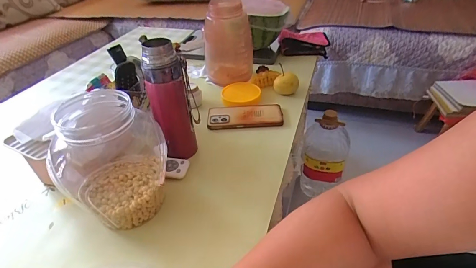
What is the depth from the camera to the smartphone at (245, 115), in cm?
63.4
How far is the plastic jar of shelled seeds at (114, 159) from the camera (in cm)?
40.0
